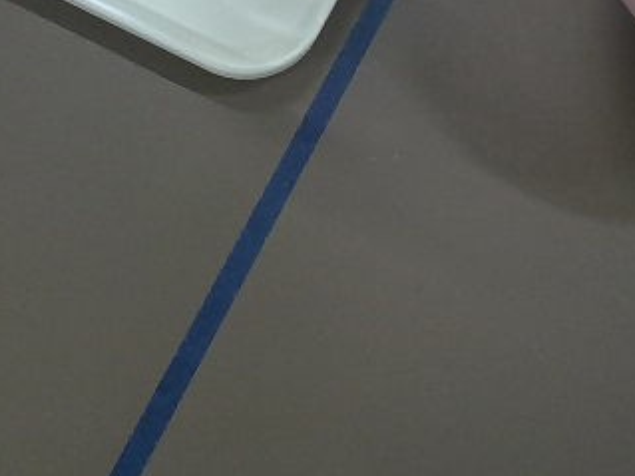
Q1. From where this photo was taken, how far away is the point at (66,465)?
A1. I'd estimate 34.4 centimetres.

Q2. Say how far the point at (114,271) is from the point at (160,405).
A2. Straight line: 5.3 centimetres.

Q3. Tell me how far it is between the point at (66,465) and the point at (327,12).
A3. Estimated: 20.1 centimetres.

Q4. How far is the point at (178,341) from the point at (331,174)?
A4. Roughly 8.8 centimetres.

